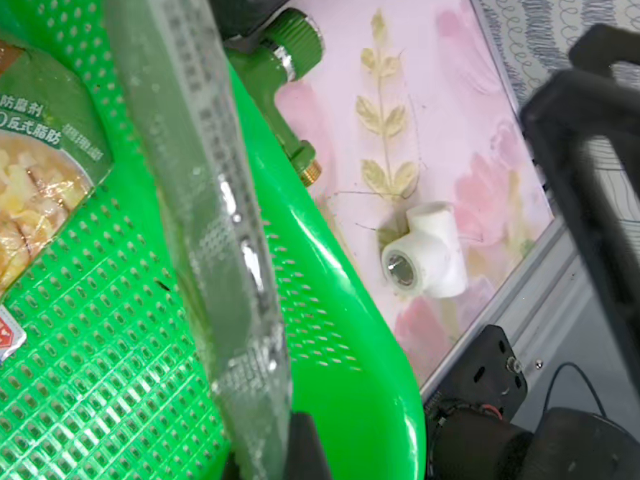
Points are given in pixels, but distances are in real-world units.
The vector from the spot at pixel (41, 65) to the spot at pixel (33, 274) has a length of 3.7 inches.
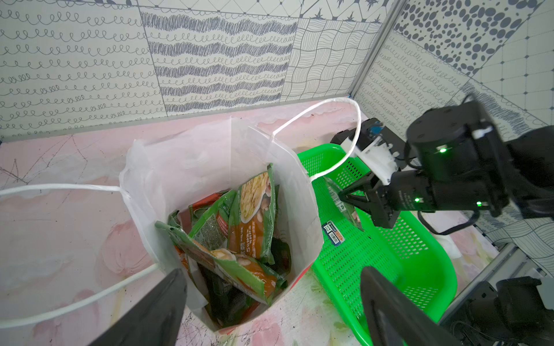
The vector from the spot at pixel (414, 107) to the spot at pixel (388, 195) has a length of 24.3 inches.
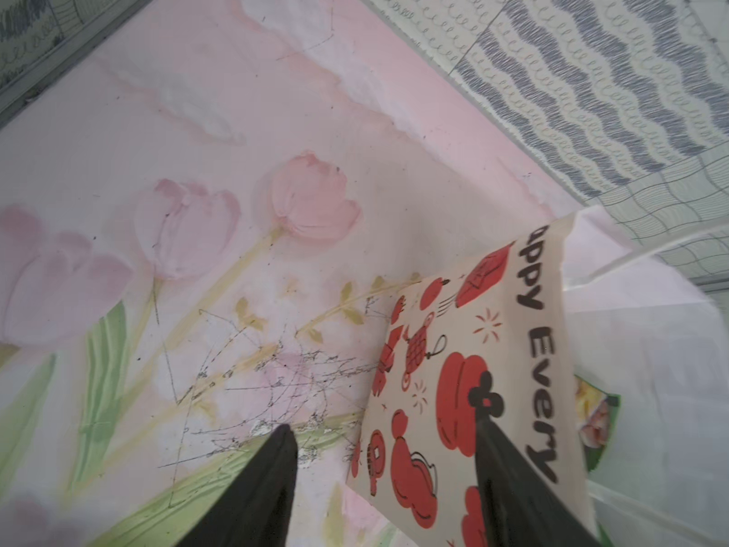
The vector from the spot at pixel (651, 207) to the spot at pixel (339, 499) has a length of 31.1 inches.
